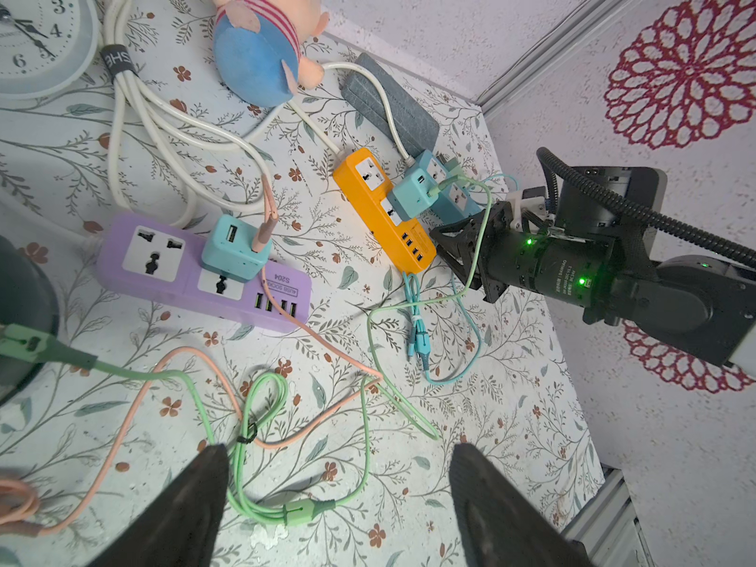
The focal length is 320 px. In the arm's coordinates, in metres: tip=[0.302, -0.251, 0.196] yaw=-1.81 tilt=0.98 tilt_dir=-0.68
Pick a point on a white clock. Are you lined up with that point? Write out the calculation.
White clock: at (4, 44)
Where the gripper would land, going straight down: (215, 434)
Gap right in the picture ≈ -0.166 m
Gap up in the picture ≈ 0.211 m
Picture right, in the arm's axes = (cos(yaw), sin(yaw)) = (cos(-1.81), sin(-1.81)) = (-0.237, -0.972)
Picture up, in the arm's axes = (-sin(yaw), cos(yaw)) = (0.972, -0.237)
Move = gap right × picture right + gap up × picture up = -0.166 × (-0.237, -0.972) + 0.211 × (0.972, -0.237) = (0.244, 0.111) m
New position = tip + move = (0.302, -0.251) + (0.244, 0.111) = (0.546, -0.140) m
Distance to move = √(0.244² + 0.111²) = 0.268 m
Lined up (within 0.02 m)? 0.268 ≥ 0.02, so no
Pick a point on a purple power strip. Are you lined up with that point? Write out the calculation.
Purple power strip: at (190, 289)
Where the gripper would land, going straight down: (215, 434)
Gap right in the picture ≈ -0.037 m
Gap up in the picture ≈ 0.092 m
Picture right, in the arm's axes = (cos(yaw), sin(yaw)) = (cos(-1.81), sin(-1.81)) = (-0.237, -0.972)
Picture up, in the arm's axes = (-sin(yaw), cos(yaw)) = (0.972, -0.237)
Move = gap right × picture right + gap up × picture up = -0.037 × (-0.237, -0.972) + 0.092 × (0.972, -0.237) = (0.098, 0.014) m
New position = tip + move = (0.302, -0.251) + (0.098, 0.014) = (0.400, -0.237) m
Distance to move = √(0.098² + 0.014²) = 0.099 m
Lined up (within 0.02 m)? 0.099 ≥ 0.02, so no
